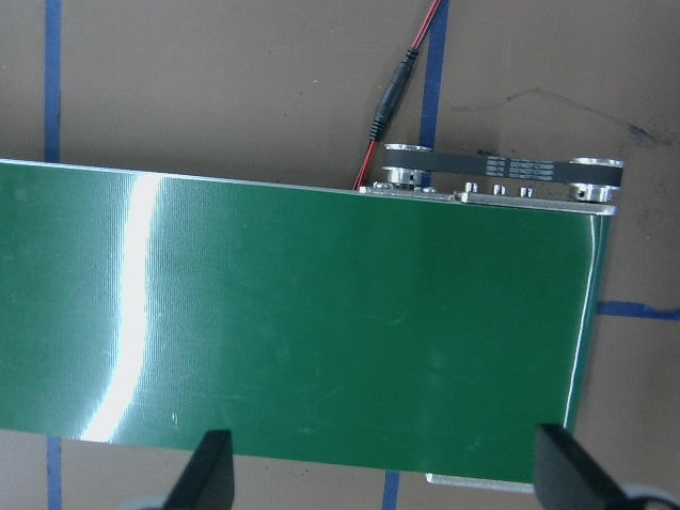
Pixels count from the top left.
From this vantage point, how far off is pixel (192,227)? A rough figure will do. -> 265 mm
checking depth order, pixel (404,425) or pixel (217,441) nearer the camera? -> pixel (217,441)
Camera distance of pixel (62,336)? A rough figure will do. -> 276 mm
